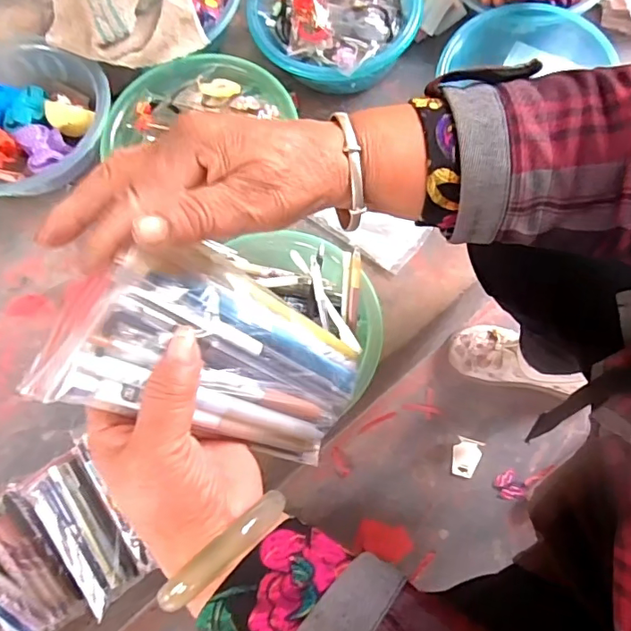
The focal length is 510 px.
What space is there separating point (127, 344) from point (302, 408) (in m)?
0.101

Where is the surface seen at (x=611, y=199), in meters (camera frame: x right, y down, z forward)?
(0.176, -0.068, 0.284)

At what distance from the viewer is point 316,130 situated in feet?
0.884

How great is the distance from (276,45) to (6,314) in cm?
48.2

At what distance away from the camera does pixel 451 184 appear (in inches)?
11.03

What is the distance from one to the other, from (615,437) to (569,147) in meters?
0.176

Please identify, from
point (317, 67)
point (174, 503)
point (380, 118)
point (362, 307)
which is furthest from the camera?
point (317, 67)

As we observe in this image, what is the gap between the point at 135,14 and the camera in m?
0.711

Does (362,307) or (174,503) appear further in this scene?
(362,307)

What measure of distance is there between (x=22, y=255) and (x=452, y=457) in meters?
0.655

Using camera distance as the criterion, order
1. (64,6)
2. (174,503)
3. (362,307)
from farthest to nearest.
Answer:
(64,6) → (362,307) → (174,503)

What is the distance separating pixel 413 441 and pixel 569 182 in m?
0.560

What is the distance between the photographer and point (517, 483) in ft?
2.333

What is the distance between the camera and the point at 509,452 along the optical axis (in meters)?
0.734

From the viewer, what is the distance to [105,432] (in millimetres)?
269

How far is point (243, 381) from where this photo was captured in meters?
0.286

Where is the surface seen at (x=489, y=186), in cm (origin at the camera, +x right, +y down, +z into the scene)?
(9.8, -7.1, 27.8)

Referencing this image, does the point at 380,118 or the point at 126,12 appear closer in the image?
the point at 380,118

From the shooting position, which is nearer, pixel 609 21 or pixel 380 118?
pixel 380 118

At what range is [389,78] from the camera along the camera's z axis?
744mm

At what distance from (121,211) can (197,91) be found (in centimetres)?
49.3

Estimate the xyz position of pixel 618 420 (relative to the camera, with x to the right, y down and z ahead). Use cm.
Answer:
(18.6, 6.5, 28.8)

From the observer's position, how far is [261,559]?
0.824 ft
